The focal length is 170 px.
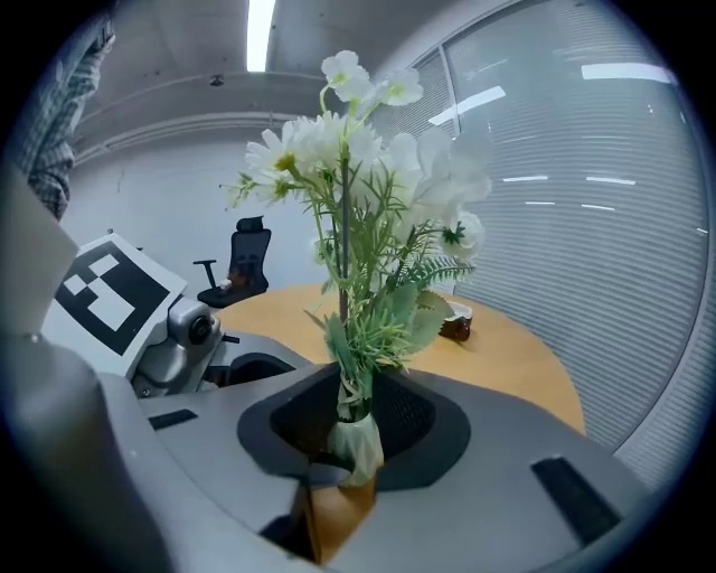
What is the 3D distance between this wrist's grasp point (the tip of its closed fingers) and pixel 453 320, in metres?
0.34

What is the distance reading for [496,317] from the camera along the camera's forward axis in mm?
474

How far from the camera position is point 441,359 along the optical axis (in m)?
0.30

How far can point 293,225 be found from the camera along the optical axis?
2461mm

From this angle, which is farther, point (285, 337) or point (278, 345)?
point (285, 337)

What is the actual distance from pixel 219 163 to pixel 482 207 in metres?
3.26

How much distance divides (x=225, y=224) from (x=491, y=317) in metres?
3.11

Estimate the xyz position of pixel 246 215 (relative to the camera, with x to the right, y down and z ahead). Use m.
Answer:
(-1.674, -1.011, 2.196)

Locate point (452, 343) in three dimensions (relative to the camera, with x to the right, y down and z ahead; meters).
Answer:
(0.224, 0.143, 0.354)

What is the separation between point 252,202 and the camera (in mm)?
2180

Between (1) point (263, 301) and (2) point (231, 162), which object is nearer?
(1) point (263, 301)

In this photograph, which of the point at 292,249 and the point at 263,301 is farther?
the point at 292,249

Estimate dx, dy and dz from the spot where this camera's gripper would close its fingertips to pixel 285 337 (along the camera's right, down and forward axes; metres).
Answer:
(-0.164, 0.079, 0.269)

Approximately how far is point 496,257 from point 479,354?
0.54m

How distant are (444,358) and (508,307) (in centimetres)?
55.4

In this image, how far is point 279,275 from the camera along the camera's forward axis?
2.56 meters

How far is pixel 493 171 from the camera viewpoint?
55.2cm

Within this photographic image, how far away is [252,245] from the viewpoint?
60.36 inches

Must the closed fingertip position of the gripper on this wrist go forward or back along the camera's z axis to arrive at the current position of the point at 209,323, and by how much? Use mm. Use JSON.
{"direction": "back", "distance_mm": 24}

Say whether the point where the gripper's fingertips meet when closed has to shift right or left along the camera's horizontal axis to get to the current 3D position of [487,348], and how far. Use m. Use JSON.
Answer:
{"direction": "right", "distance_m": 0.308}

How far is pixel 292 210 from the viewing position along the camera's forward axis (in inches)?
94.80

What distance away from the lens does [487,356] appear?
0.29m

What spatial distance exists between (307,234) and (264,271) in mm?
893

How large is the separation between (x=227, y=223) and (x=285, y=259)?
1072mm

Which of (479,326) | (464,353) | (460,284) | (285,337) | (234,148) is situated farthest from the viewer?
(234,148)

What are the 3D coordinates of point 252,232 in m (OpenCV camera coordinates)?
(-1.078, -0.513, 1.536)

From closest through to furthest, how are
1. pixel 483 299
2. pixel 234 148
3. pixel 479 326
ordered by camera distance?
pixel 479 326
pixel 483 299
pixel 234 148
